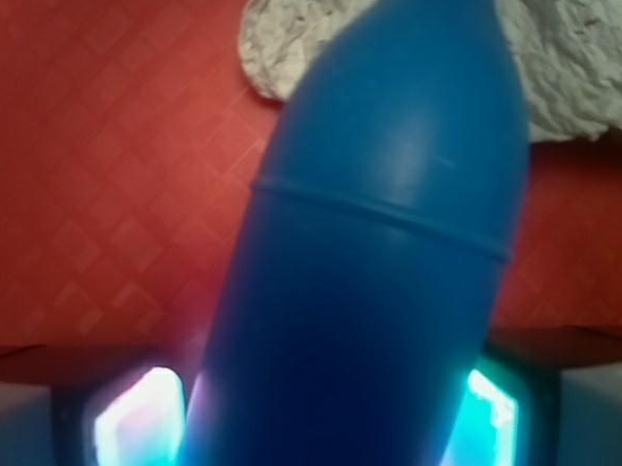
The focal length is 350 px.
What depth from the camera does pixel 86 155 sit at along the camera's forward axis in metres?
0.06

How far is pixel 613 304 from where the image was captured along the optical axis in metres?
0.07

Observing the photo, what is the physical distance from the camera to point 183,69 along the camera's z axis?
0.209ft

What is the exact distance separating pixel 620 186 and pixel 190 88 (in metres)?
0.09

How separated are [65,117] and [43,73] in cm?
1.0

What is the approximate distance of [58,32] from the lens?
6.1cm

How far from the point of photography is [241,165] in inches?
2.55

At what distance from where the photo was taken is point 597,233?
71mm

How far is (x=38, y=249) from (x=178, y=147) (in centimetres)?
3.4

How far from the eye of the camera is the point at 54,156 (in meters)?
0.06

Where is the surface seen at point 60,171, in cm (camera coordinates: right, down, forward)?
(-4.8, -1.2, 6.2)

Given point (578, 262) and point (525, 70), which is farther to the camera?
point (578, 262)

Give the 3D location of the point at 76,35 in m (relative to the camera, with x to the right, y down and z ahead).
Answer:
(-0.046, -0.039, 0.062)

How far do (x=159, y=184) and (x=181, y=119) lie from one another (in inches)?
0.51

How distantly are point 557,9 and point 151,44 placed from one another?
6.8 cm

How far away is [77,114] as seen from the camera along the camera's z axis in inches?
2.44

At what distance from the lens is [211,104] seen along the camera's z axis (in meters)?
0.06

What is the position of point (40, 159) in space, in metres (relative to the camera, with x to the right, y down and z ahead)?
(-0.052, -0.014, 0.061)

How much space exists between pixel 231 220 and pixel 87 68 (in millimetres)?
41
